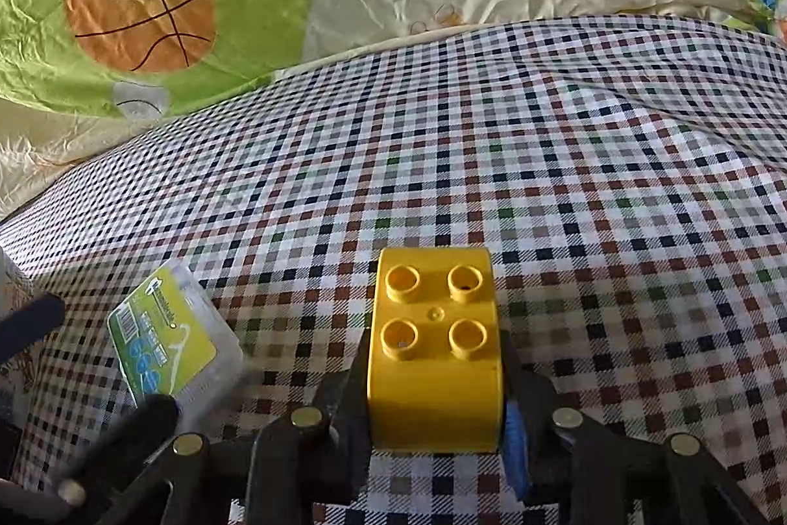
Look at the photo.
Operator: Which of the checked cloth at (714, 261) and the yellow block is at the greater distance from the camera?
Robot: checked cloth
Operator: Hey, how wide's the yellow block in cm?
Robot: 3.1
